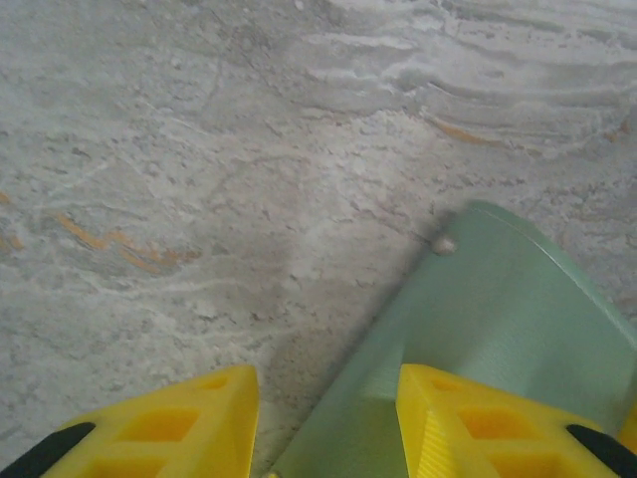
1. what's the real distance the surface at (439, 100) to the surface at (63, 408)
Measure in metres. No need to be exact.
0.13
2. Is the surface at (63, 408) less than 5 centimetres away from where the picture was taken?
nope
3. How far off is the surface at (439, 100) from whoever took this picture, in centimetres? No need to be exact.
12
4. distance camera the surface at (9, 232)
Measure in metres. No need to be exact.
0.09
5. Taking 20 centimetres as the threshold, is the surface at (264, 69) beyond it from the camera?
nope
